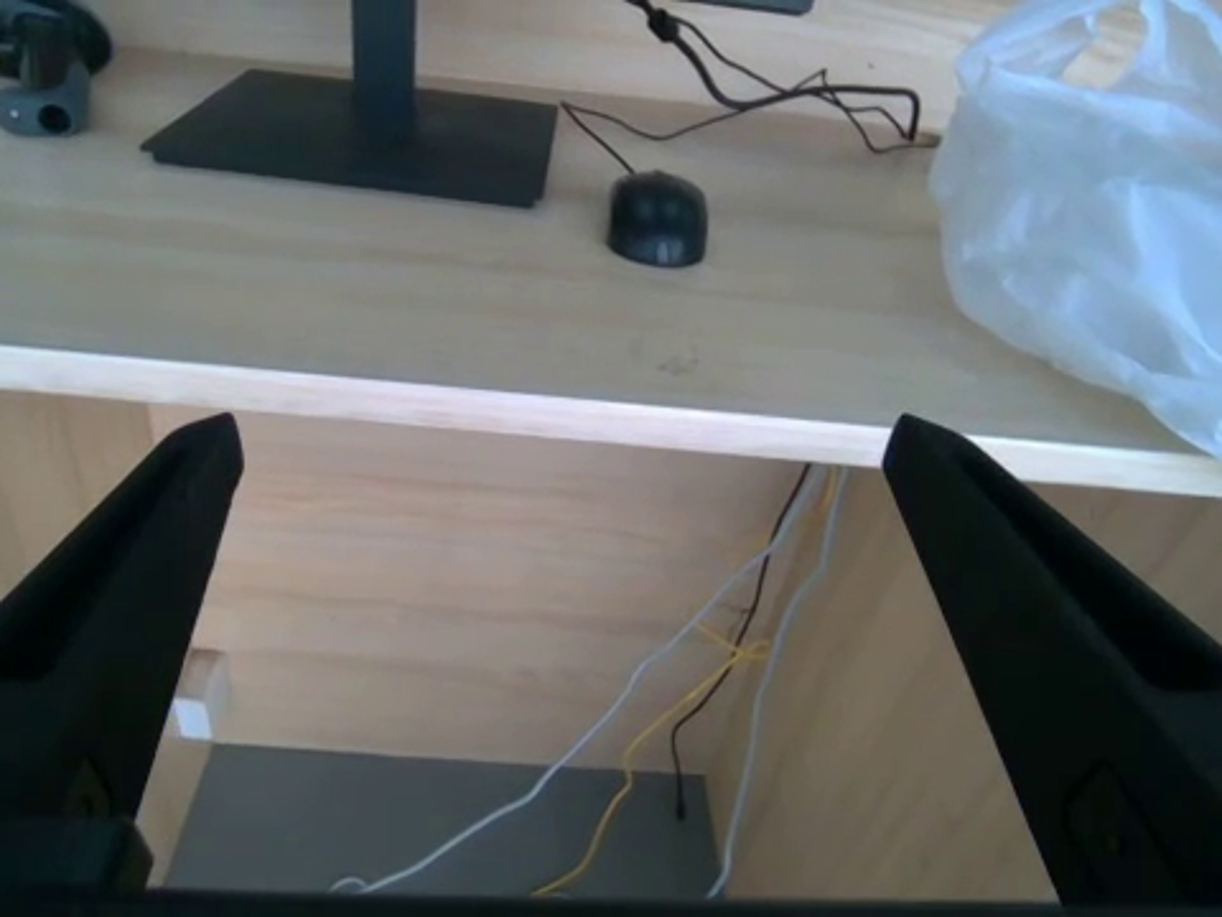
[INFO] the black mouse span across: 48 mm
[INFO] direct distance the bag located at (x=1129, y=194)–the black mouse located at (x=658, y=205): 195 mm
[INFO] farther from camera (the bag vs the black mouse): the black mouse
